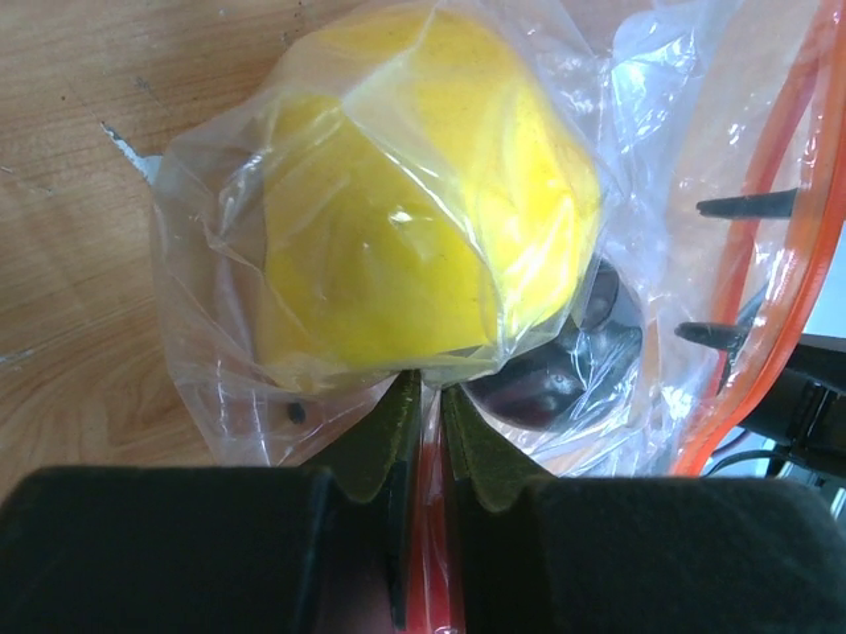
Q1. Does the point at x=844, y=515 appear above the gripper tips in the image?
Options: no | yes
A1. no

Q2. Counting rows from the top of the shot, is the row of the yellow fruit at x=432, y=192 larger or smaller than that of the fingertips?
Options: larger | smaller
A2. smaller

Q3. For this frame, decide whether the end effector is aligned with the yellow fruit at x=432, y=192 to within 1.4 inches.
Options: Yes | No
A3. No

